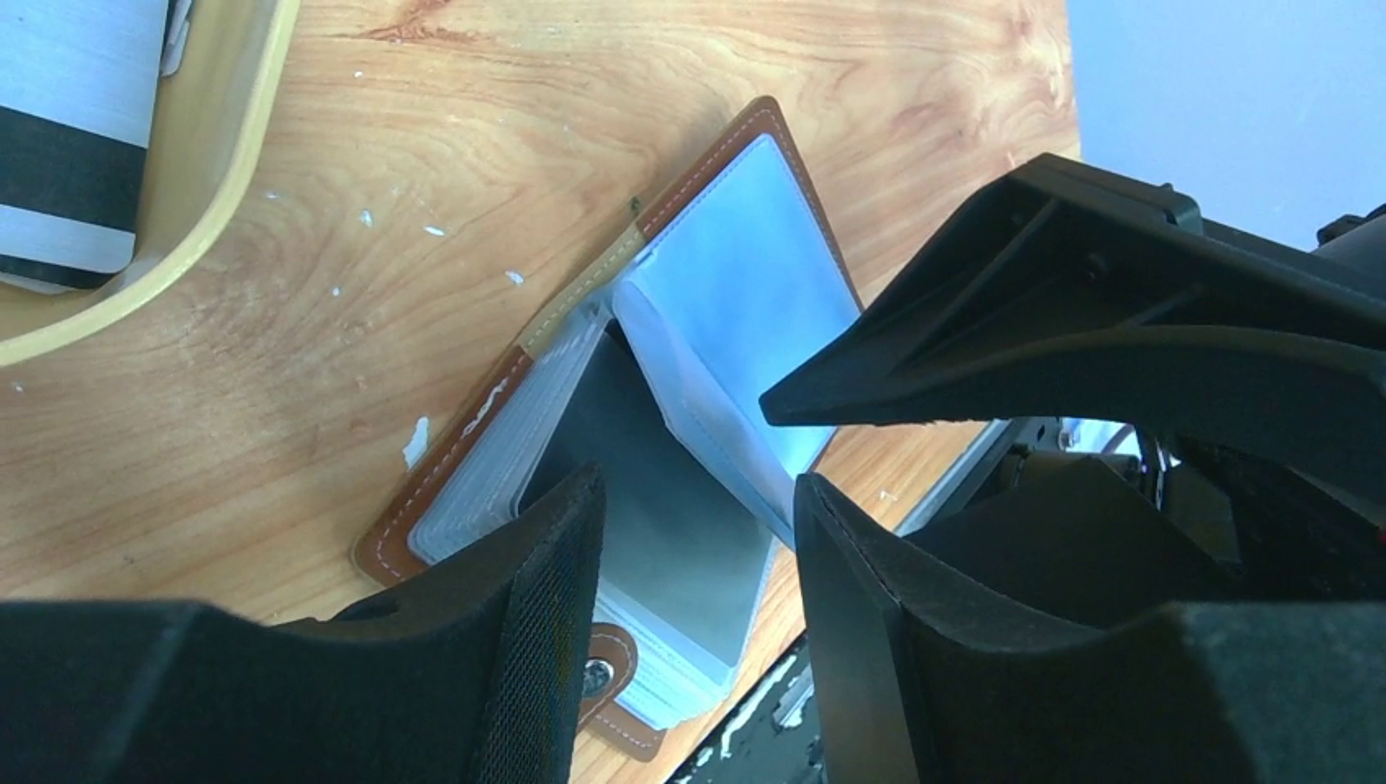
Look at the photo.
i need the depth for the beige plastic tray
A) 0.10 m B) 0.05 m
A)
